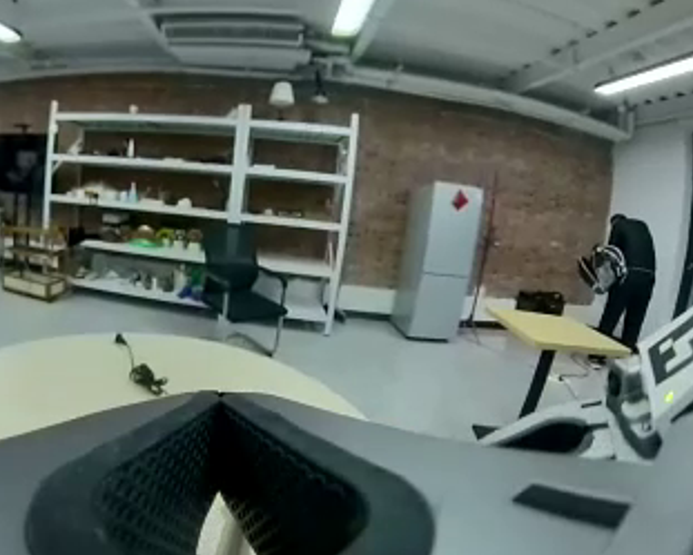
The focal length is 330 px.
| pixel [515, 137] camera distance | 3.877 m |
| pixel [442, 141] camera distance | 3.680 m |
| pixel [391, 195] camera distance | 3.678 m |
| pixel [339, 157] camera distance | 3.299 m |
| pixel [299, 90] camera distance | 3.205 m |
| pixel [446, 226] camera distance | 3.284 m |
